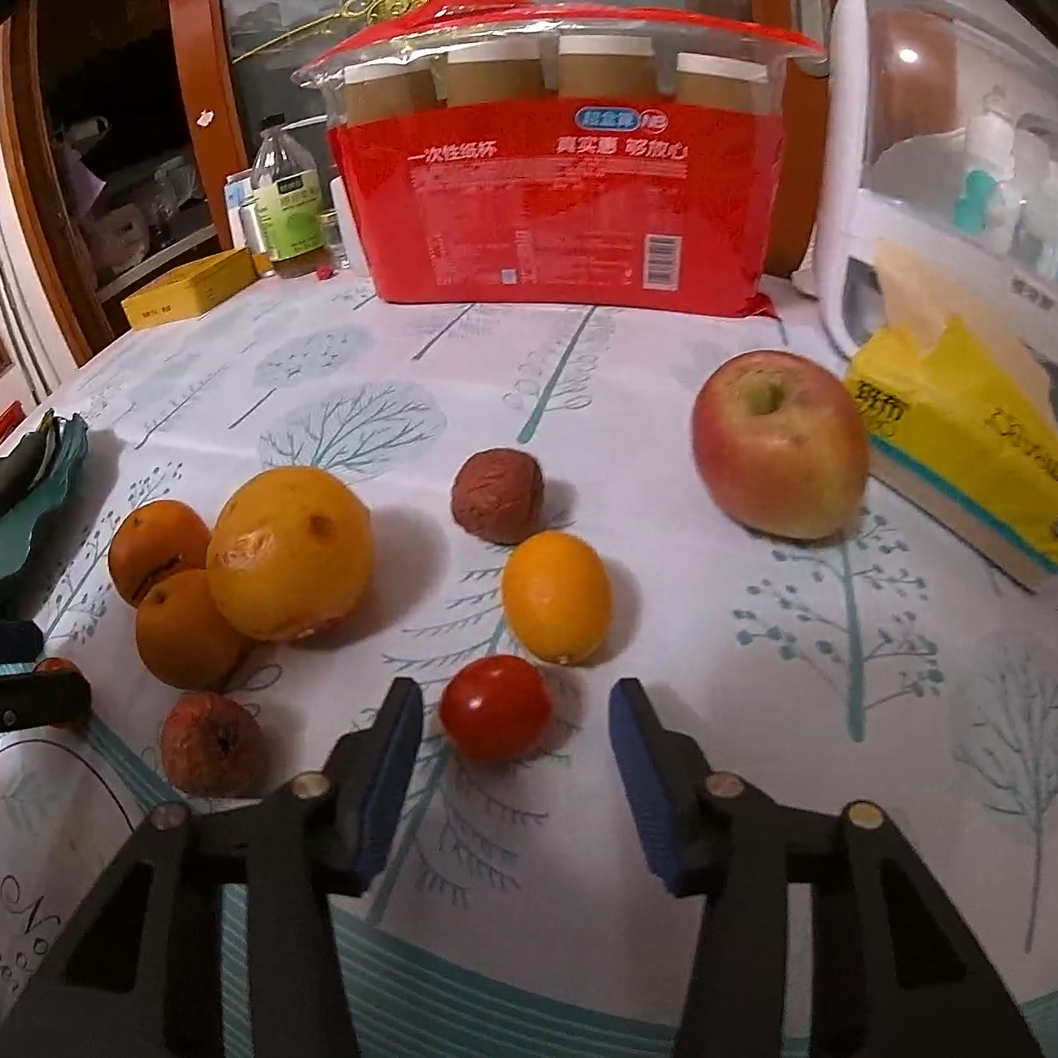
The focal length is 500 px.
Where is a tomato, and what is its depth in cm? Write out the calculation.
Position in the image: (497, 706)
Opposite edges: (443, 728), (547, 690)
Size in the image = √((547 − 443)² + (728 − 690)²) = 111 px
Real size ≈ 2.7 cm
Distance from the camera = focal length × real size / size in the image = 500 × 2.7 / 111 = 12.2 cm
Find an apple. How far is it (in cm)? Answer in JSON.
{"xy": [778, 435], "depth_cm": 13.1}
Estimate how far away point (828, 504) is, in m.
0.132
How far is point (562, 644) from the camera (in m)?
0.126
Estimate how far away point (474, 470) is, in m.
0.156
